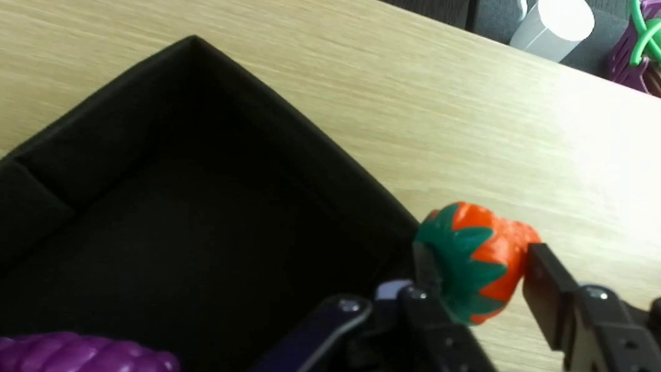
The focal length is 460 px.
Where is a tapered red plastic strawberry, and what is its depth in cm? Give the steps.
Position in the image: (477, 261)
Edge pixels: (415, 236), (516, 285)
Size in the image = sqrt((516 - 415)**2 + (285 - 236)**2) = 112 px
Physical size ~ 4.0 cm
Depth = focal length * physical size / size in the image = 460 * 4.0 / 112 = 16.4 cm
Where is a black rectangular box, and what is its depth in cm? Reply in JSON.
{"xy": [223, 221], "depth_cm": 22.9}
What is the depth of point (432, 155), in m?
0.275
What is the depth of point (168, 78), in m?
0.194
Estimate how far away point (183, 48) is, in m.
0.187
